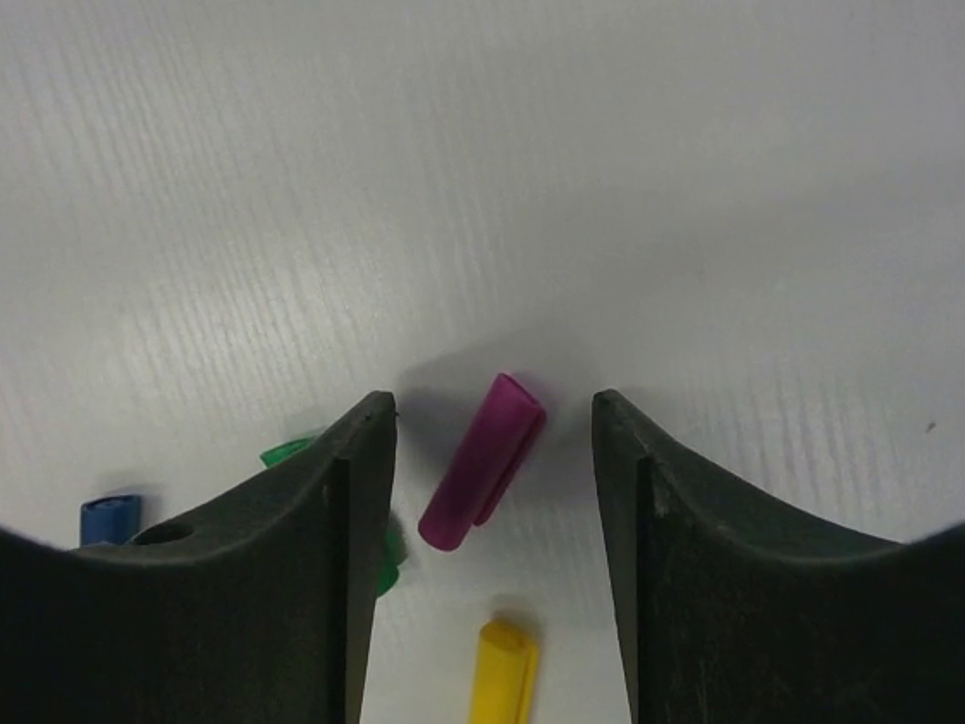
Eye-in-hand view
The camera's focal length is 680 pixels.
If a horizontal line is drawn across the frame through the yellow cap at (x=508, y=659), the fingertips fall above it.
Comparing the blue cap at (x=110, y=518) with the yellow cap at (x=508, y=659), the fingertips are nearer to the yellow cap.
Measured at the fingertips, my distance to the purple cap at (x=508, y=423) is 0.3 inches.
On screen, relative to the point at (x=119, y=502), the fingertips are higher.
